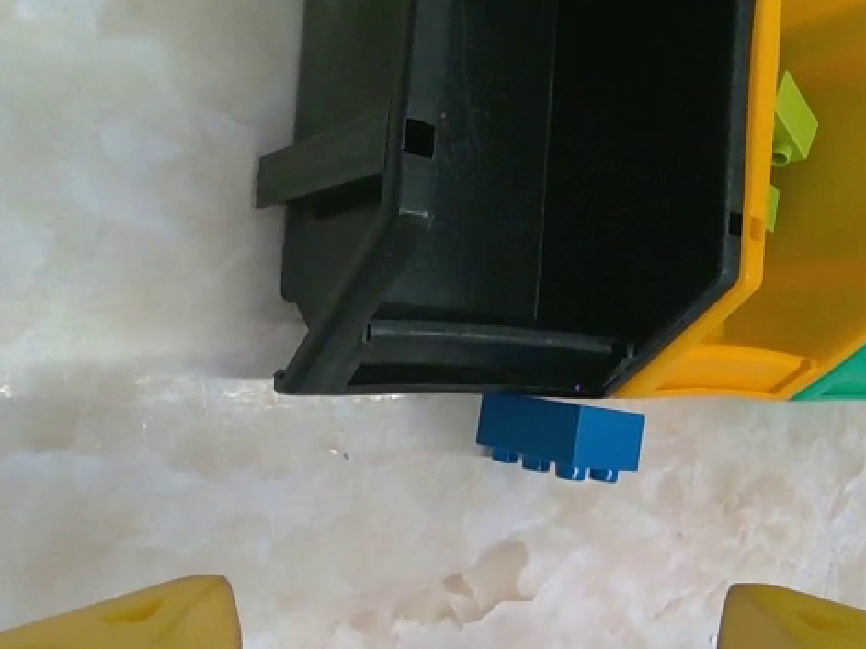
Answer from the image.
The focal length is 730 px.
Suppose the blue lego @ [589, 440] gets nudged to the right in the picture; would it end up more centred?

no

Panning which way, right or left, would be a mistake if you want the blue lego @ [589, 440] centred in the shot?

left

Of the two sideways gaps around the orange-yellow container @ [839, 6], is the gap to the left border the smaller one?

no

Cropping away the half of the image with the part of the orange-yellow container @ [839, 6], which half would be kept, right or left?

left

